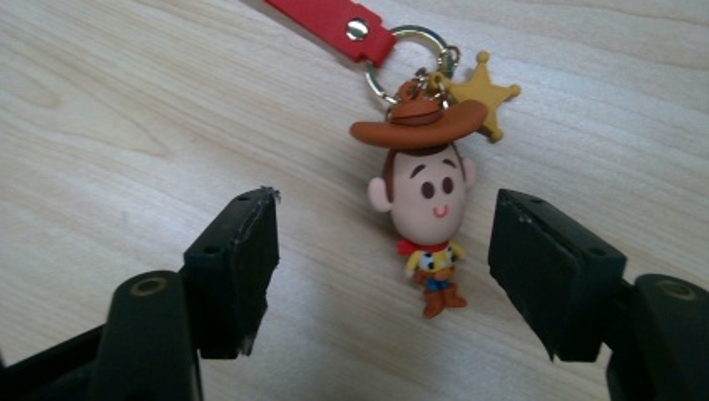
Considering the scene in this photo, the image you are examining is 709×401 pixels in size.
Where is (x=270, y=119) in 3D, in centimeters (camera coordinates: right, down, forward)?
(-3.1, -3.0, 13.3)

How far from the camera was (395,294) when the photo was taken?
0.131 meters

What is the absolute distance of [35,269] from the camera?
0.139 metres

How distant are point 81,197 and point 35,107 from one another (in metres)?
0.039

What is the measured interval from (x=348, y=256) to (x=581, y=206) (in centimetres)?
8.4

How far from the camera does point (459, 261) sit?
12.9 cm

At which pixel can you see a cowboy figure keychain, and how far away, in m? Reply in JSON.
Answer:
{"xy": [427, 201], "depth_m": 0.107}

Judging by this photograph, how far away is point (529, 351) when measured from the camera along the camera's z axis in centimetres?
12.8

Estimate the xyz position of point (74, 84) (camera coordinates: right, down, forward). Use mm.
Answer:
(-107, -44, 138)

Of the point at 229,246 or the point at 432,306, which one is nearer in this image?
the point at 229,246

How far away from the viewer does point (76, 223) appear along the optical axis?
138 millimetres

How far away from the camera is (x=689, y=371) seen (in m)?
0.047

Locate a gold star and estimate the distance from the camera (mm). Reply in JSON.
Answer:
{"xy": [487, 92], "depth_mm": 121}

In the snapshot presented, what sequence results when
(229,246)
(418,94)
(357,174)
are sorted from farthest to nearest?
(357,174)
(418,94)
(229,246)

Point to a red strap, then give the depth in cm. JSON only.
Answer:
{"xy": [335, 19], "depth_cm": 12.5}

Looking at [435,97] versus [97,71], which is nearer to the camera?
[435,97]

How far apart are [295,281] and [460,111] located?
3.20 inches

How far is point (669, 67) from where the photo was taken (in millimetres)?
124

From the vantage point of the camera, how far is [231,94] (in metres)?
0.134

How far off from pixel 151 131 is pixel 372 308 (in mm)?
105
